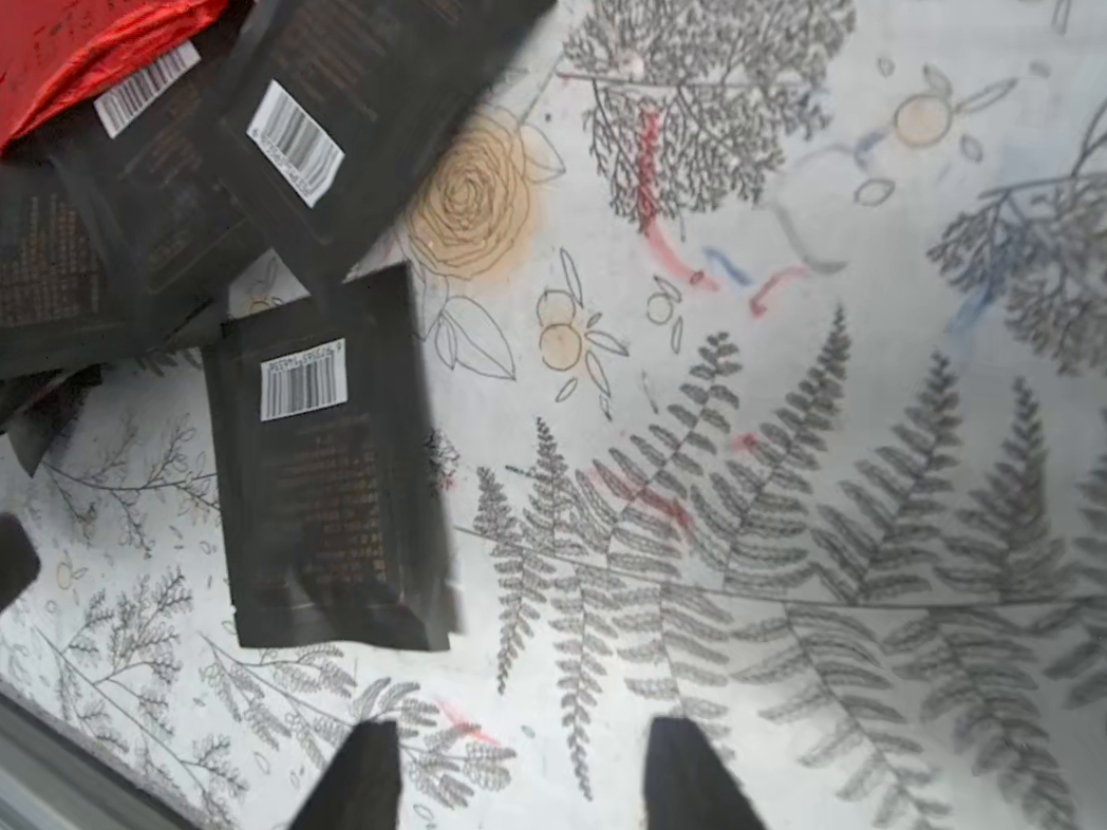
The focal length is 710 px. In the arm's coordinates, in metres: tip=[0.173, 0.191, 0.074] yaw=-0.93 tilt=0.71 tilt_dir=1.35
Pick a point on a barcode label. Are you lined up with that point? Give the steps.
Barcode label: pixel (302, 153)
Where the gripper would land, going straight down: (671, 627)
Offset right in the image: about -0.093 m
Offset up in the image: about 0.104 m
Image right, in the arm's axes = (cos(yaw), sin(yaw)) = (cos(-0.93), sin(-0.93)) = (0.598, -0.802)
Image up, in the arm's axes = (-sin(yaw), cos(yaw)) = (0.802, 0.598)
Move = offset right * image right + offset up * image up = -0.093 * (0.598, -0.802) + 0.104 * (0.802, 0.598) = (0.028, 0.137) m
New position = tip + move = (0.173, 0.191) + (0.028, 0.137) = (0.201, 0.328) m
Distance to move = sqrt(0.028^2 + 0.137^2) = 0.140 m
Lined up (within 0.02 m)? 0.140 >= 0.02, so no
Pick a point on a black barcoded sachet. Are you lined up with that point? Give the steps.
Black barcoded sachet: pixel (316, 377)
Where the gripper would land, going straight down: (671, 627)
Offset right in the image: about -0.097 m
Offset up in the image: about 0.050 m
Image right, in the arm's axes = (cos(yaw), sin(yaw)) = (cos(-0.93), sin(-0.93)) = (0.598, -0.802)
Image up, in the arm's axes = (-sin(yaw), cos(yaw)) = (0.802, 0.598)
Move = offset right * image right + offset up * image up = -0.097 * (0.598, -0.802) + 0.050 * (0.802, 0.598) = (-0.018, 0.108) m
New position = tip + move = (0.173, 0.191) + (-0.018, 0.108) = (0.155, 0.299) m
Distance to move = sqrt((-0.018)^2 + 0.108^2) = 0.109 m
Lined up (within 0.02 m)? 0.109 >= 0.02, so no
